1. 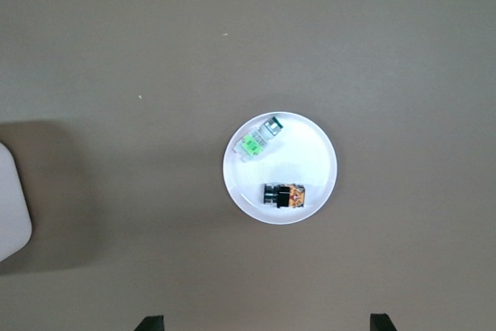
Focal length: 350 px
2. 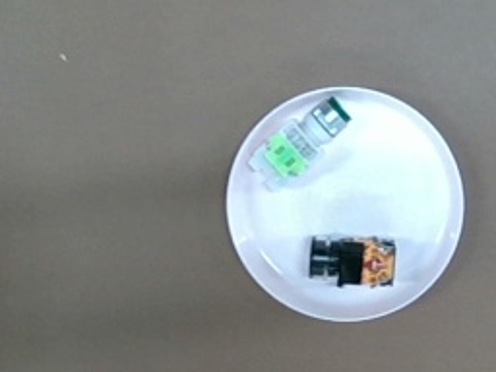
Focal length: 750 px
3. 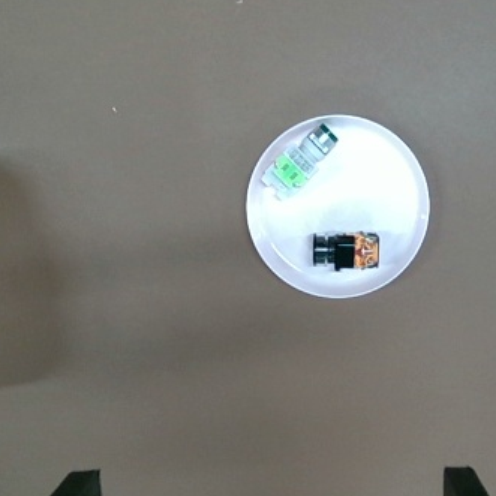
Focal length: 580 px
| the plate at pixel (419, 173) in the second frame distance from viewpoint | 59.2 centimeters. |
